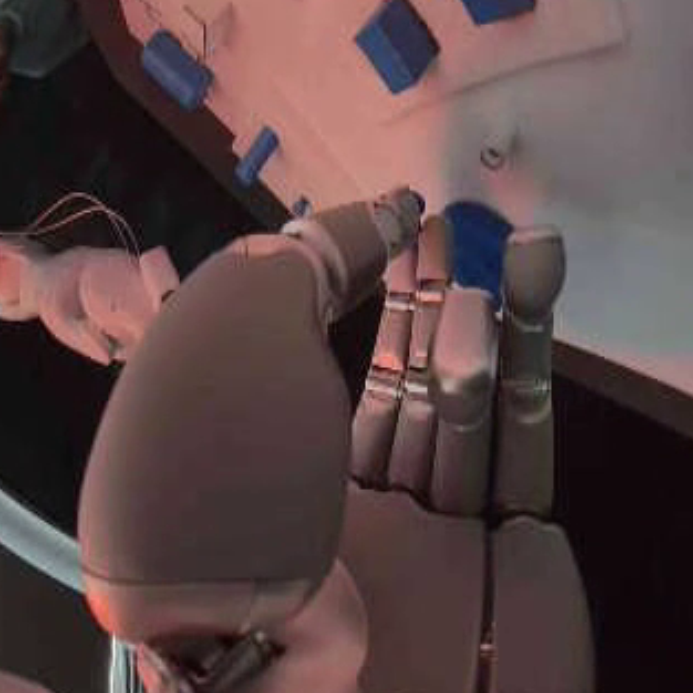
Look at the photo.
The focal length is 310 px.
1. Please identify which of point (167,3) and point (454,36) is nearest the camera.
point (454,36)
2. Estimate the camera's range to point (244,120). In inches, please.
9.0 in
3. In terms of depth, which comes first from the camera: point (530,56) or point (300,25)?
point (530,56)
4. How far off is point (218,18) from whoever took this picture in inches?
4.5 in
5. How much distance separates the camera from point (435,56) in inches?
3.1 in
